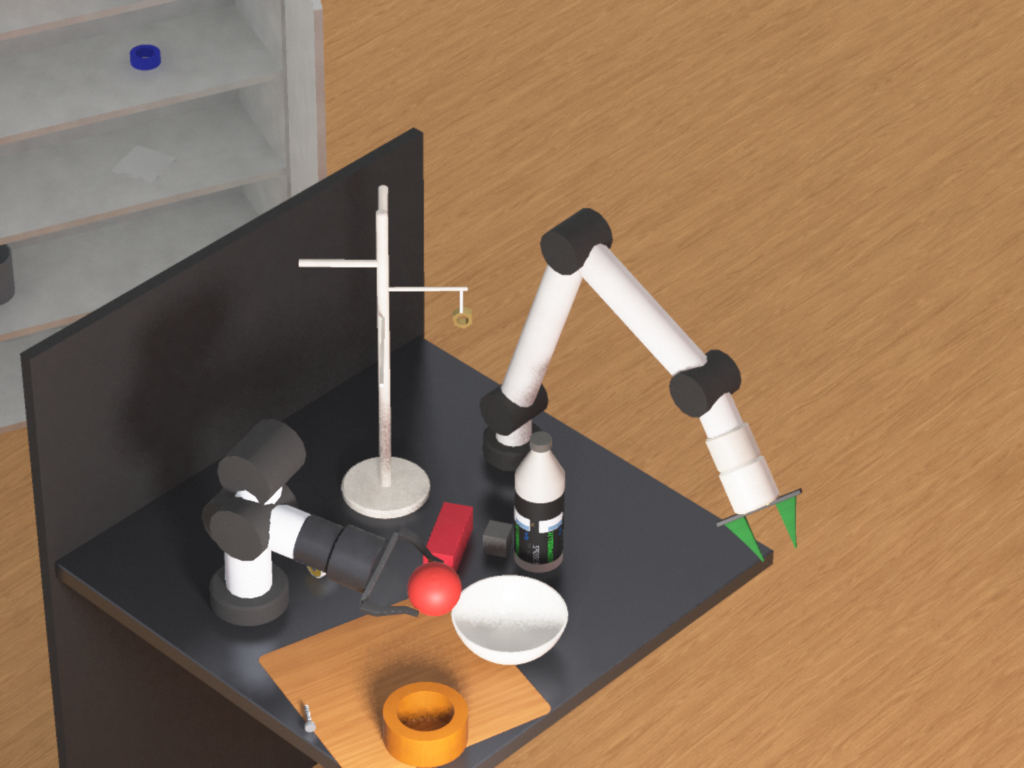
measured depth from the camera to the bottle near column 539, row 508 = 4.93 m
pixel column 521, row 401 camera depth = 5.10 m
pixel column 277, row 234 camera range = 5.05 m
